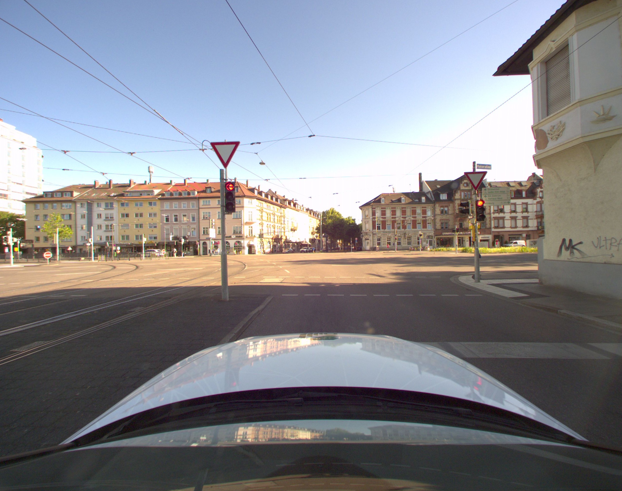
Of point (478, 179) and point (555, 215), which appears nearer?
point (555, 215)

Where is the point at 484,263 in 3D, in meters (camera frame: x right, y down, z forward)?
(12.04, 1.25, 15.99)

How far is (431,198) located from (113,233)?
262ft

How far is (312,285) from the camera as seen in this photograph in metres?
8.53

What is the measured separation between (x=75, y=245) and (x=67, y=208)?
9.48m

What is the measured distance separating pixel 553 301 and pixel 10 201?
125 metres

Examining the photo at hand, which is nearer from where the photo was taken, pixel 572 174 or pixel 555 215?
pixel 572 174

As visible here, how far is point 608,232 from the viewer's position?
5737mm

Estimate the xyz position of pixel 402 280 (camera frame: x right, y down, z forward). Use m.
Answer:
(3.73, 1.43, 9.52)

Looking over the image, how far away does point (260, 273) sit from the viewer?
12.4 m

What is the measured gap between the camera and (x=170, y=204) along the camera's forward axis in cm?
5906

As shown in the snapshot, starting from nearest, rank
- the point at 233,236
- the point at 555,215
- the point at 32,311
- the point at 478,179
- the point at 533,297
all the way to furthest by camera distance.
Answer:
the point at 32,311 < the point at 533,297 < the point at 555,215 < the point at 478,179 < the point at 233,236

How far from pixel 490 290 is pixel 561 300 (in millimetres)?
1747

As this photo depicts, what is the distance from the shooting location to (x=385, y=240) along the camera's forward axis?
187 feet

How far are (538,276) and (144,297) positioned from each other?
12363 mm

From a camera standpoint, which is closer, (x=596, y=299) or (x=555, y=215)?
(x=596, y=299)

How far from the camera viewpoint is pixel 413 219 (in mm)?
56800

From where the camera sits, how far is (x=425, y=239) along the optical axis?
56.7 meters

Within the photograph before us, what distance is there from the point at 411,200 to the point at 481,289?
5505cm

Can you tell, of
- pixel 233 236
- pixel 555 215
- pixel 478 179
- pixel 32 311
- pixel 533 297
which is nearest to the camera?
pixel 32 311

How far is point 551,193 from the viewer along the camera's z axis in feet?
23.4

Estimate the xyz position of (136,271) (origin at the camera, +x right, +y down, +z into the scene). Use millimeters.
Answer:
(-11372, 1654, 15522)

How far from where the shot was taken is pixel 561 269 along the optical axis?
6863 mm
